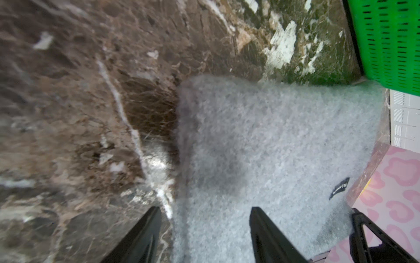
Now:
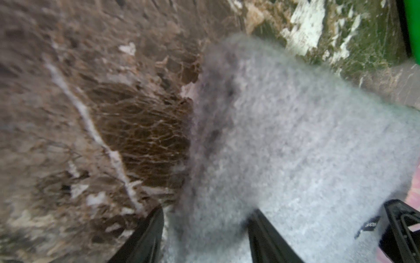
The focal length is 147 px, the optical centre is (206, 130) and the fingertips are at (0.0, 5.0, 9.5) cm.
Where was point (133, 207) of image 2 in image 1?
[144, 177]
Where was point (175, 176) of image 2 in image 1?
[176, 154]
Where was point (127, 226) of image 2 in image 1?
[137, 193]
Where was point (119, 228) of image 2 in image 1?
[131, 194]
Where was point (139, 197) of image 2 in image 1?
[149, 169]
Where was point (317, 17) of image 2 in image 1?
[290, 41]
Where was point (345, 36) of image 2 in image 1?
[311, 56]
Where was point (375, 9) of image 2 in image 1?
[334, 38]
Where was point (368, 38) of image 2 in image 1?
[329, 59]
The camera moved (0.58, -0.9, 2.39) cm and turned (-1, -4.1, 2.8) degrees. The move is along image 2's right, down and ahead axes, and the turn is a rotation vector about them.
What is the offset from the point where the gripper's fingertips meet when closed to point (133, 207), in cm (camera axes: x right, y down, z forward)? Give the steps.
In image 1: (144, 177)
Lens distortion: small
Without the rotation = (144, 177) rotated by (1, 4.1, -2.8) degrees = (159, 176)
Shift in y = 176 - 207 = -31 px
Pixels from centre = 176 - 130 = 46 px
Depth = (focal length × move down - pixels from centre × move ahead) / shift = (147 × (-0.9) - 46 × 2.39) / (-31) = (-132.3 - 109.94) / (-31) = -242.24 / (-31) = 7.8 cm
Right of the camera ≈ -3.8 cm
Down from the camera ≈ 3.8 cm
From the fingertips = (right, down, depth) - fingertips = (-3.8, 3.8, 7.8) - (0.0, 5.0, 9.5) = (-3.8, -1.2, -1.7) cm
Between the fingers? no
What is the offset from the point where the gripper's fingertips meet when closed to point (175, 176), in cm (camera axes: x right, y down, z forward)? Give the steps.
In image 1: (176, 154)
Lens distortion: small
Without the rotation = (176, 154) rotated by (1, 4.1, -2.8) degrees = (188, 152)
Shift in y = 152 - 176 = -24 px
Pixels from centre = 152 - 130 = 22 px
Depth = (focal length × move down - pixels from centre × move ahead) / shift = (147 × (-0.9) - 22 × 2.39) / (-24) = (-132.3 - 52.58) / (-24) = -184.88 / (-24) = 7.7 cm
Right of the camera ≈ -1.6 cm
Down from the camera ≈ 2.2 cm
From the fingertips = (right, down, depth) - fingertips = (-1.6, 2.2, 7.7) - (0.0, 5.0, 9.5) = (-1.6, -2.8, -1.8) cm
Between the fingers? no
